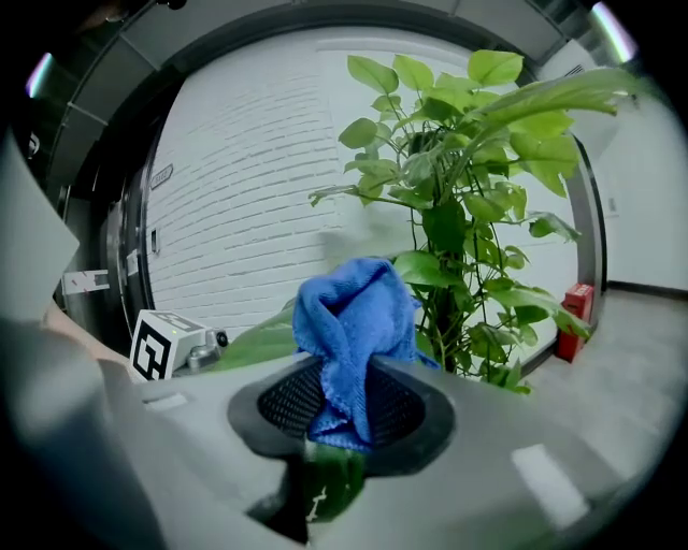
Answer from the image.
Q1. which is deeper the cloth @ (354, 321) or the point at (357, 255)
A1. point at (357, 255)

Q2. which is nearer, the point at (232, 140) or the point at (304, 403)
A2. point at (304, 403)

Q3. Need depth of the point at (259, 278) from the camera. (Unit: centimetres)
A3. 68.8

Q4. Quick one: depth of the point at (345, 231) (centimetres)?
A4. 67.0

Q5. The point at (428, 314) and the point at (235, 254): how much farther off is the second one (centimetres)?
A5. 33.7

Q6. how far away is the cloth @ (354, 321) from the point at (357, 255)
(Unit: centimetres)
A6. 59.1

